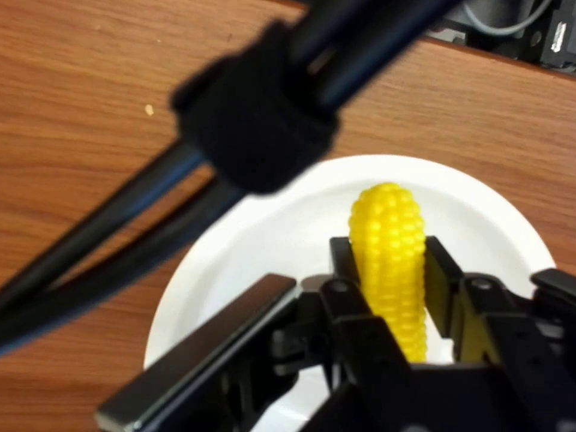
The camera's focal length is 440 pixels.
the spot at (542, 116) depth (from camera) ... 269 millimeters
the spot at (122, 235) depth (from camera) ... 249 millimeters
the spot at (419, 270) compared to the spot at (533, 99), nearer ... the spot at (419, 270)
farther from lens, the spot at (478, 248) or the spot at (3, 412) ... the spot at (3, 412)
